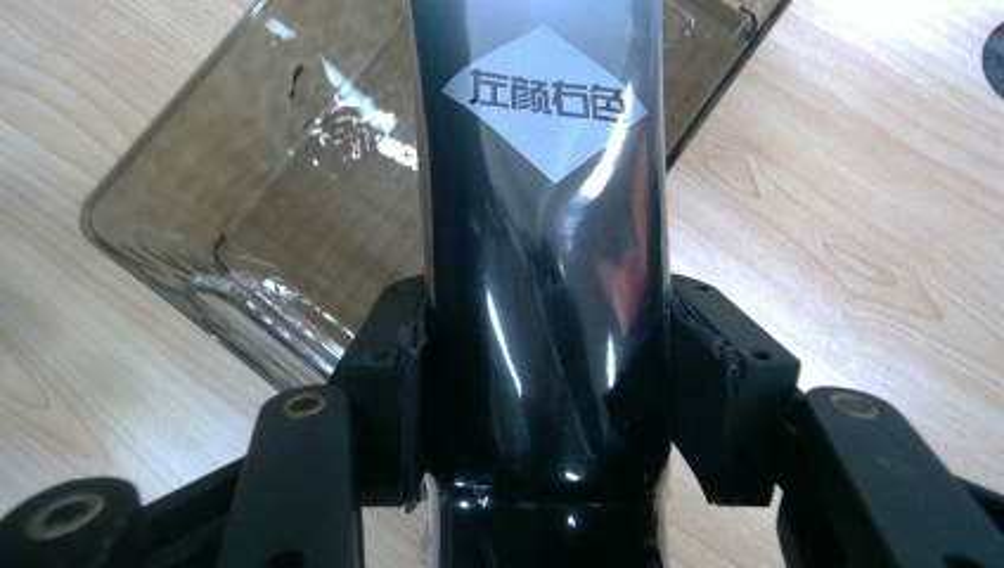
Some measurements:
lens-to-black squeeze tube distance: 74 millimetres
lens-to-silver diamond label distance: 75 millimetres
grip width for the silver diamond label: 22 millimetres
